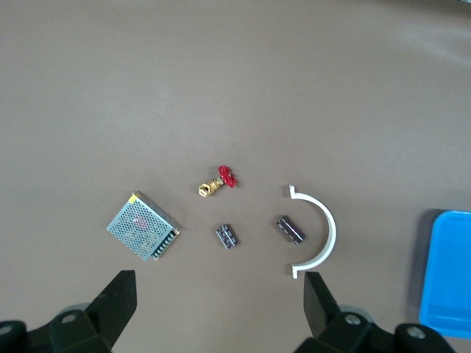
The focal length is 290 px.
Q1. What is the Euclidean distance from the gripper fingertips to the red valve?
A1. Roughly 41.7 centimetres

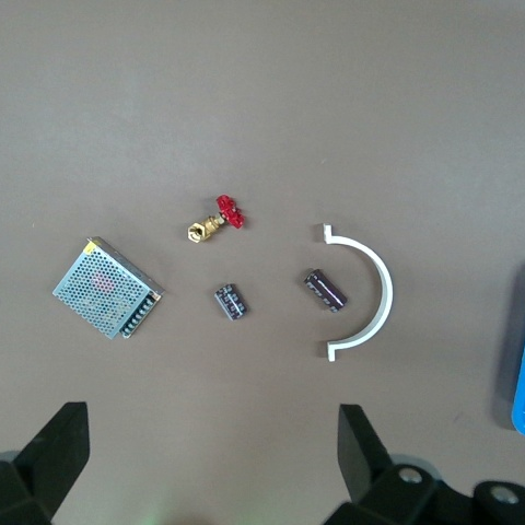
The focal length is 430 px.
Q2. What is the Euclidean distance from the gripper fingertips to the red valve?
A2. Roughly 42.7 centimetres

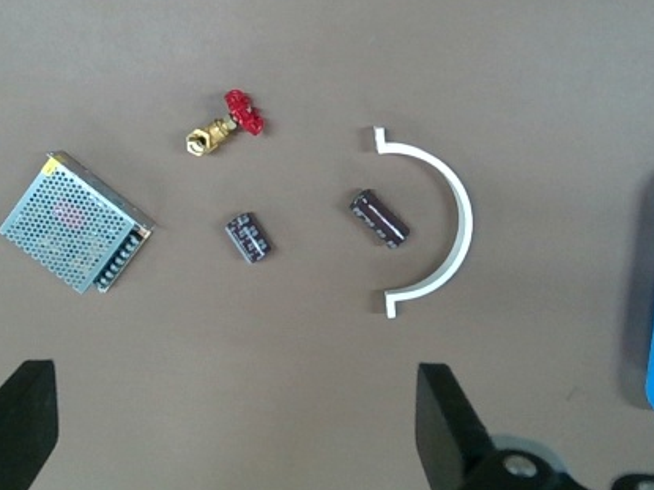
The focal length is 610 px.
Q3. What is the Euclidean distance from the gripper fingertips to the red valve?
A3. Roughly 44.4 centimetres

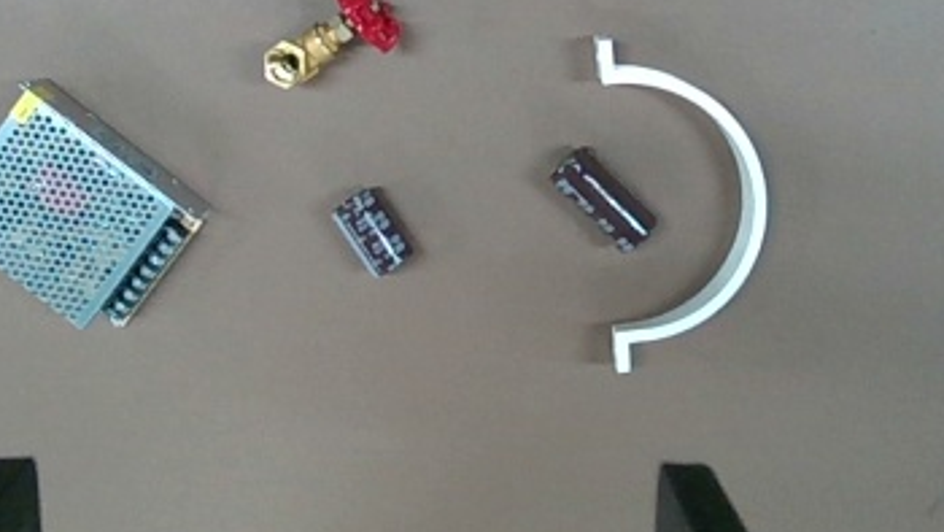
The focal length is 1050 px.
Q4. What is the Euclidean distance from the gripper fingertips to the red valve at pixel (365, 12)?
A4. Roughly 42.9 centimetres

